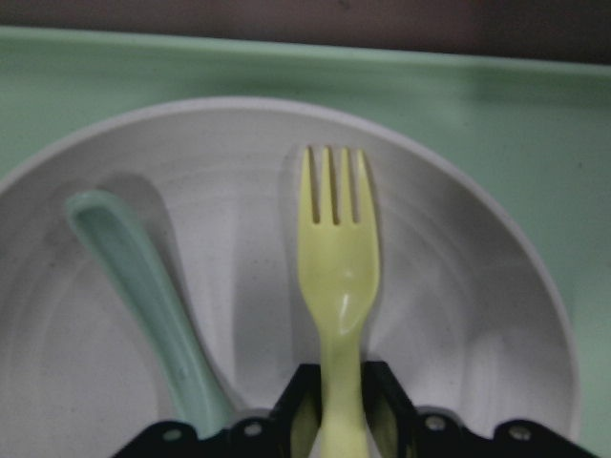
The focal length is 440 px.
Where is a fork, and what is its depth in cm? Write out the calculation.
Position in the image: (338, 257)
Edges: (306, 302), (372, 302)
Size in pixels = 372 - 306 = 66 px
Real size ≈ 2.0 cm
Depth = focal length · real size / size in pixels = 440 · 2.0 / 66 = 13.3 cm
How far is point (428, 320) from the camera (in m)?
0.147
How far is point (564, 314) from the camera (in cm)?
12.5
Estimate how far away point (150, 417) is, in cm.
15.2
